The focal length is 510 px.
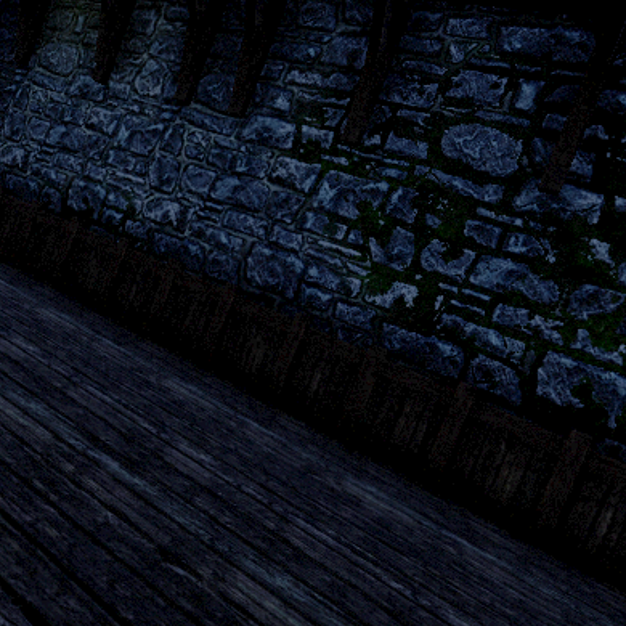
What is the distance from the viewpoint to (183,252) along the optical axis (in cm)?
699

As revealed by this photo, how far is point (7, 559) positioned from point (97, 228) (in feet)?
20.9

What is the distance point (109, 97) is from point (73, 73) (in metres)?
1.02

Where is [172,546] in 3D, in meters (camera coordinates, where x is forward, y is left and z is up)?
(2.58, 0.72, -1.17)

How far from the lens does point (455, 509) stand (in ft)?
16.5

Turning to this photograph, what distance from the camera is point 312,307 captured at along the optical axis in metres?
6.33

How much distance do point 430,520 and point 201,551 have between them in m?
2.42

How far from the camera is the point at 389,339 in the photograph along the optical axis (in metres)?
6.01

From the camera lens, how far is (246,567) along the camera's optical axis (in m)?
2.70

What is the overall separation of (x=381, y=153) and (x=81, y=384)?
4.24m

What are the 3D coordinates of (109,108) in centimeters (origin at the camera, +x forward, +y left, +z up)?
(762, 321, 325)

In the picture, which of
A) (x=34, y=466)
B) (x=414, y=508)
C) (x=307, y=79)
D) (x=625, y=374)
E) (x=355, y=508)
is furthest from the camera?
(x=307, y=79)

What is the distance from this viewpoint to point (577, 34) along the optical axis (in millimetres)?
5574

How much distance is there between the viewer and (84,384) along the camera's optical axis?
13.5 feet

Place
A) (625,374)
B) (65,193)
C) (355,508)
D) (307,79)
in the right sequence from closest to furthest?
(355,508), (625,374), (307,79), (65,193)

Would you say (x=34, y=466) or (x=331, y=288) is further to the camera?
(x=331, y=288)

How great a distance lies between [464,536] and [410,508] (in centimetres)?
45

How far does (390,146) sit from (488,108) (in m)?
1.09

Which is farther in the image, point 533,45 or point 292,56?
point 292,56

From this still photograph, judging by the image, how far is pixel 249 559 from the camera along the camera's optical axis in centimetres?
278

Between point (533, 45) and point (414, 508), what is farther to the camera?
point (533, 45)

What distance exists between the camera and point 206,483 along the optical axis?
11.1 feet

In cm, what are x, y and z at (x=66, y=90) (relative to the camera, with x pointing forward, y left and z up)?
(797, 412, 373)
